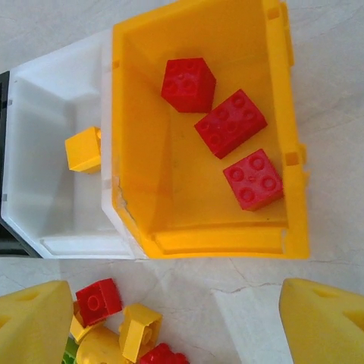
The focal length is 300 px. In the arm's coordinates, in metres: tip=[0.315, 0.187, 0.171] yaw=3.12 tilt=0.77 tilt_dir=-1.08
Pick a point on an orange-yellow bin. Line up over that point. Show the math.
Orange-yellow bin: pixel (135, 152)
Spot straight below the gripper: (262, 263)
Error right in the picture ≈ -0.077 m
Error up in the picture ≈ 0.083 m
Picture right, in the arm's axes = (cos(yaw), sin(yaw)) = (cos(3.12), sin(3.12)) = (-1.000, 0.022)
Picture up, in the arm's axes = (-sin(yaw), cos(yaw)) = (-0.022, -1.000)
Move = error right × picture right + error up × picture up = -0.077 × (-1.000, 0.022) + 0.083 × (-0.022, -1.000) = (0.075, -0.085) m
New position = tip + move = (0.315, 0.187) + (0.075, -0.085) = (0.390, 0.102) m
Length of the move = √(0.075² + (-0.085)²) = 0.113 m
Already lined up (within 0.02 m)? 0.113 ≥ 0.02, so no
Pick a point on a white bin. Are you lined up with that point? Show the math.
White bin: pixel (44, 113)
Spot straight below the gripper: (262, 263)
Error right in the picture ≈ -0.198 m
Error up in the picture ≈ 0.146 m
Picture right, in the arm's axes = (cos(yaw), sin(yaw)) = (cos(3.12), sin(3.12)) = (-1.000, 0.022)
Picture up, in the arm's axes = (-sin(yaw), cos(yaw)) = (-0.022, -1.000)
Move = error right × picture right + error up × picture up = -0.198 × (-1.000, 0.022) + 0.146 × (-0.022, -1.000) = (0.195, -0.150) m
New position = tip + move = (0.315, 0.187) + (0.195, -0.150) = (0.510, 0.037) m
Length of the move = √(0.195² + (-0.150)²) = 0.246 m
Lined up (within 0.02 m)? 0.246 ≥ 0.02, so no
